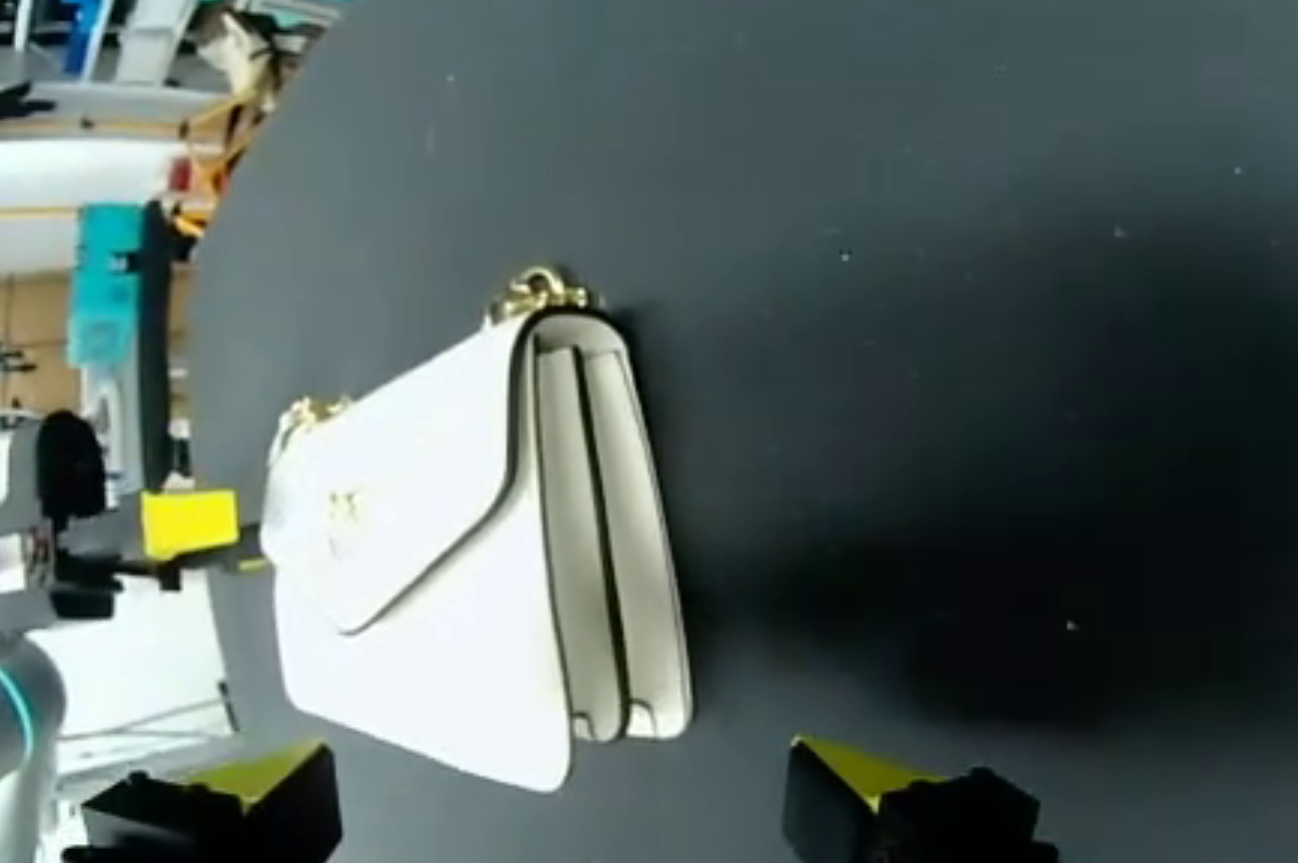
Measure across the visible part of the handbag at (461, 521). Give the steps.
Physical size ~ 13.1 cm
Edge pixels: (433, 359), (507, 784)
Apparent size = sqrt((507 - 433)**2 + (784 - 359)**2) = 431 px
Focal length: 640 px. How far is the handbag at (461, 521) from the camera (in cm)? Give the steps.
Distance from the camera = focal length * physical size / apparent size = 640 * 13.1 / 431 = 19.5 cm
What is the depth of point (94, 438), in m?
0.304
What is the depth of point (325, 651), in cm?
25.8
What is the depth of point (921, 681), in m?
0.138
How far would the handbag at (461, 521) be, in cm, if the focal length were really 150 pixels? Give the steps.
Distance from the camera = focal length * physical size / apparent size = 150 * 13.1 / 431 = 4.6 cm
